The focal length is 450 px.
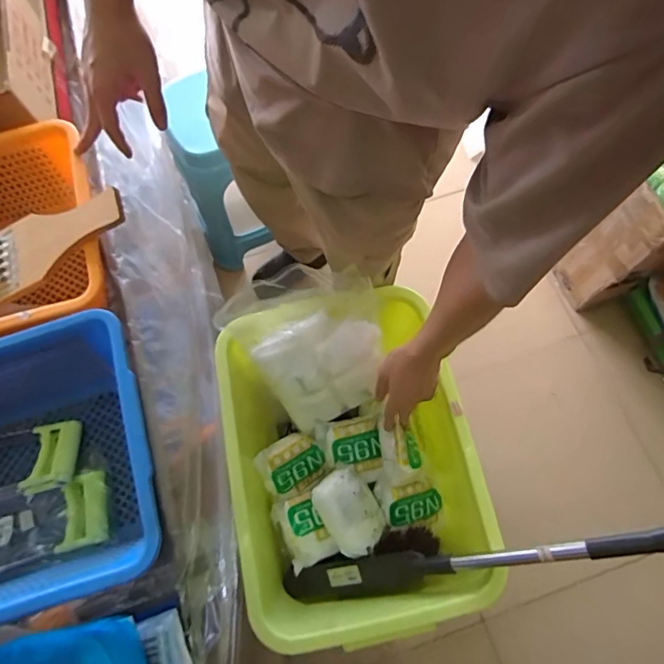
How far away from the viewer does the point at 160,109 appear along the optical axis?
0.557m

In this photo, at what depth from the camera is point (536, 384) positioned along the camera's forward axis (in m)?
1.439

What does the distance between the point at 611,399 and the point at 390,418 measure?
1.004 meters

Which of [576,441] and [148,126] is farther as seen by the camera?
[576,441]

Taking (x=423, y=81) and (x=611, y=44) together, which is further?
(x=423, y=81)

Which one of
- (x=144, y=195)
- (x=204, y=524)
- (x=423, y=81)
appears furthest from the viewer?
(x=144, y=195)

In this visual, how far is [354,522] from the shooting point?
0.729m

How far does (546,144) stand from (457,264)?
24.7cm

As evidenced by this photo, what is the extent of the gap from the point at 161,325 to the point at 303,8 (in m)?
0.492

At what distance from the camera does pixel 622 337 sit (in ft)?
4.632

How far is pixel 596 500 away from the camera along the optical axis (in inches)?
51.24

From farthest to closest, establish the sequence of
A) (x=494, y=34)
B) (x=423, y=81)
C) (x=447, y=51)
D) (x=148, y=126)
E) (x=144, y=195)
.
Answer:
(x=148, y=126) > (x=144, y=195) > (x=423, y=81) > (x=447, y=51) > (x=494, y=34)

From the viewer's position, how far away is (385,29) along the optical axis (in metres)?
0.267

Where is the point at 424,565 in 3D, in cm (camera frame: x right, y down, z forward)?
(14.4, 36.5, 71.0)

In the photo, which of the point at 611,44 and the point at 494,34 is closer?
the point at 611,44

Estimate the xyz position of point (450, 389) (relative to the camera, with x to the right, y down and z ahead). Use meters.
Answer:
(0.190, 0.092, 0.728)

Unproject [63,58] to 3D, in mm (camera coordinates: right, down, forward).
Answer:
(-498, -506, 842)

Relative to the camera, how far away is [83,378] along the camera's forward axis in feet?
1.927

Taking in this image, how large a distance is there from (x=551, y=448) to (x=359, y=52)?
53.96 inches

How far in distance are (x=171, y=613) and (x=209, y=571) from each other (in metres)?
0.120

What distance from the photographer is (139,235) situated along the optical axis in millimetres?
794

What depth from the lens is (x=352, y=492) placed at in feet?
2.498

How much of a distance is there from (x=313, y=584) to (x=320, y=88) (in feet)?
2.401
